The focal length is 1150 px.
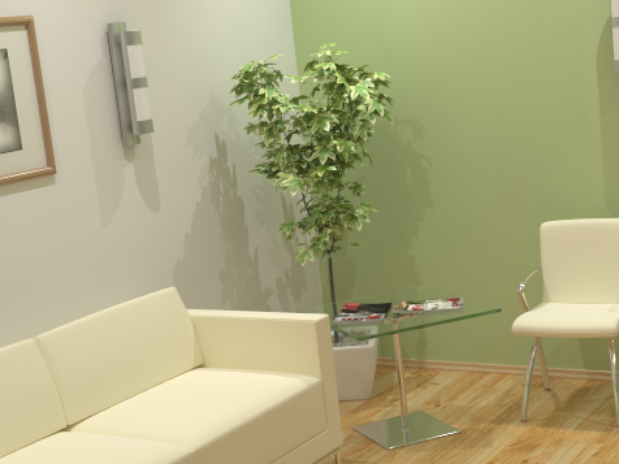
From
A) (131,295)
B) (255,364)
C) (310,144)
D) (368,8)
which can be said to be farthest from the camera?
(368,8)

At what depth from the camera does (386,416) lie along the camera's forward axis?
5928 mm

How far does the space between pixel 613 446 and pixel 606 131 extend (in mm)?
1624

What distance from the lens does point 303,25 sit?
673 cm

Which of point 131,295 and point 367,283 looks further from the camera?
point 367,283

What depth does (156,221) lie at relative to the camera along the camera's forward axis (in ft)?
18.7

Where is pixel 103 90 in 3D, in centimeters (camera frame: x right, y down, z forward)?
(-97, -67, 539)

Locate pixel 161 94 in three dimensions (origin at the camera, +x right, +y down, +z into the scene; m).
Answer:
(-0.74, -0.69, 5.76)

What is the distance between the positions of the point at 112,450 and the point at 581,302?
2714mm

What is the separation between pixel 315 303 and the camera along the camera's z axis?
6952 mm

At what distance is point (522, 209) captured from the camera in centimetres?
624

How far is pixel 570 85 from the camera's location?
235 inches

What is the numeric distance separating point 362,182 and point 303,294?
2.45 ft

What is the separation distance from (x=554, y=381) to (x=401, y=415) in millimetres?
1029

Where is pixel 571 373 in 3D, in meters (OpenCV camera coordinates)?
(1.39, 0.76, 6.25)

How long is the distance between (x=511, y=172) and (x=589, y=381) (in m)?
1.17

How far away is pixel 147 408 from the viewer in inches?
185

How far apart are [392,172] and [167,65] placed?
1515mm

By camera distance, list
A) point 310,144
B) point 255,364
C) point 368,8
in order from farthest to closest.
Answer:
point 368,8 > point 310,144 > point 255,364

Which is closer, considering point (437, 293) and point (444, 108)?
point (437, 293)

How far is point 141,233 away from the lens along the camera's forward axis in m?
5.61

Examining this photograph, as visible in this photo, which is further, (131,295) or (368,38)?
(368,38)

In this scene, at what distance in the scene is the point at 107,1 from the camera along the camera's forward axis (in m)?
5.43
